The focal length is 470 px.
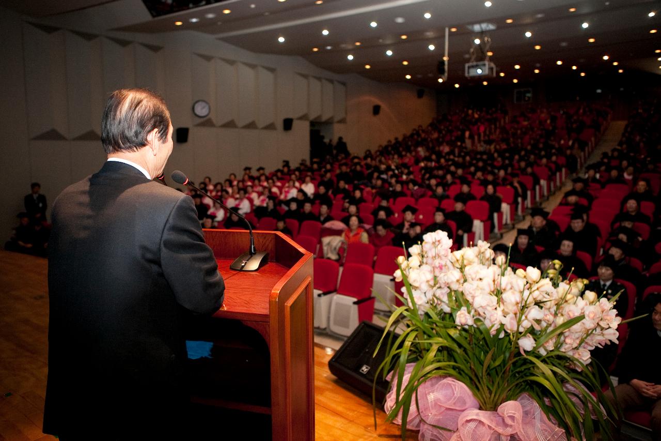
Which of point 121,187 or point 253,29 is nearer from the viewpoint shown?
point 121,187

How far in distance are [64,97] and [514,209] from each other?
9686 millimetres

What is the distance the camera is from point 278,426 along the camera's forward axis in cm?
136

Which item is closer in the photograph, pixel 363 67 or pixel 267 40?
pixel 267 40

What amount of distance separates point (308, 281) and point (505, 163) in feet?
38.5

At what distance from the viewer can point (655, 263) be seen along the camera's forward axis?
16.1ft

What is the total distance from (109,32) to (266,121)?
18.6 feet

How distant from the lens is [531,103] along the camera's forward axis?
24391 millimetres

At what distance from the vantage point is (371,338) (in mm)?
3355

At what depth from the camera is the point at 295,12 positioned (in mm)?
10281

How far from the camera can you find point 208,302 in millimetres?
1173

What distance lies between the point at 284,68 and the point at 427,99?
11638 mm

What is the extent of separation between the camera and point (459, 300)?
144 cm

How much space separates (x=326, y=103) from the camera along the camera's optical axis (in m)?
18.1

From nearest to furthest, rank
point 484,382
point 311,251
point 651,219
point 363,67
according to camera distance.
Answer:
point 484,382, point 311,251, point 651,219, point 363,67

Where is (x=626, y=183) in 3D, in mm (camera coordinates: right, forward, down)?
(5865, 9289, -736)

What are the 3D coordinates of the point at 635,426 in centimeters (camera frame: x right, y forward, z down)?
(193, 297, 130)

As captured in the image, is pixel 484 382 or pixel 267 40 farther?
pixel 267 40

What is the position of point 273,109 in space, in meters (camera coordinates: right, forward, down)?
(-1.92, 15.74, -3.71)

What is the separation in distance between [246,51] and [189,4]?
5307mm

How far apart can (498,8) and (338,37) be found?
4.28 meters

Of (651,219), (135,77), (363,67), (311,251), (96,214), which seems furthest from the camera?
(363,67)

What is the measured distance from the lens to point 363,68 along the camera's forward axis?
56.9 feet
